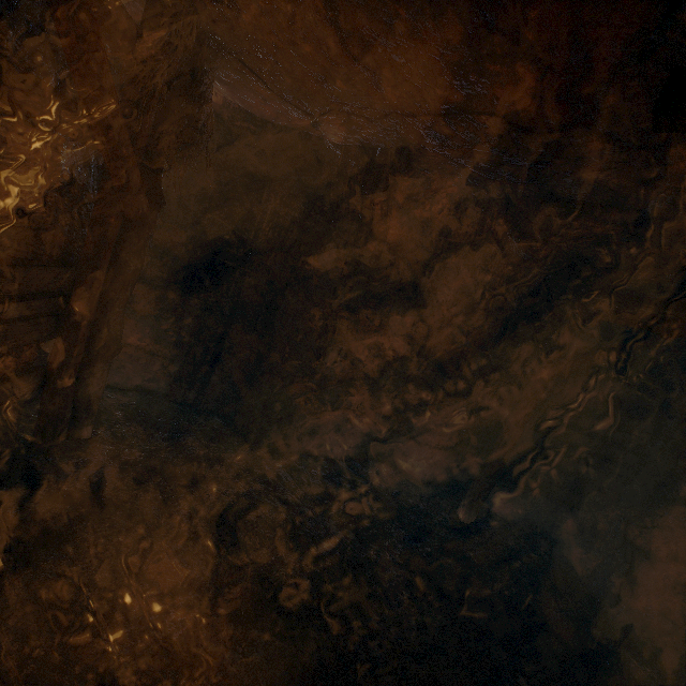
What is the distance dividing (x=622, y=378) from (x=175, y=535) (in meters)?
6.59

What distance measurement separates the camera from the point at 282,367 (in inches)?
210

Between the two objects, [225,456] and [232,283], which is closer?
[225,456]

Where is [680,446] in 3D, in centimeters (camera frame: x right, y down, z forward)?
(538, 165, 547)

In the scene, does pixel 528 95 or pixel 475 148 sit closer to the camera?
pixel 528 95

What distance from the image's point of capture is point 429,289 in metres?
5.24

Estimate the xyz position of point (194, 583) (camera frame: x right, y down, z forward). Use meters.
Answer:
(-1.29, 2.09, 2.97)

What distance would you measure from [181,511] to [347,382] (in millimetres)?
2990

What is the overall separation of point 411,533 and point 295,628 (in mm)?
2494

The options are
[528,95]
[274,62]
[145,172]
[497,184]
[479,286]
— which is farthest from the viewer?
[479,286]

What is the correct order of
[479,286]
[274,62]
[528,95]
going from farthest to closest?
[479,286]
[274,62]
[528,95]

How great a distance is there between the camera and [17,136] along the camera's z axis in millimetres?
2225

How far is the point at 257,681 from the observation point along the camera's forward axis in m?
2.45

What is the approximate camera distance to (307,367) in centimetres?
545

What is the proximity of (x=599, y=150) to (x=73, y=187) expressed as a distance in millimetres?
4437

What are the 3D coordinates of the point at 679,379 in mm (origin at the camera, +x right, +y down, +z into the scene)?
(5293, 582, 5402)

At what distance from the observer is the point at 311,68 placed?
9.73 ft

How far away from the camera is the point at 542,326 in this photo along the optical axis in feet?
17.1

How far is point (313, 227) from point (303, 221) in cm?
19

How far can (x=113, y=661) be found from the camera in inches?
86.8

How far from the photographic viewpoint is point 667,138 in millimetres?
2172

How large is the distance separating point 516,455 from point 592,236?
13.3ft

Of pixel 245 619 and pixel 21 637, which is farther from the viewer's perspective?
pixel 245 619
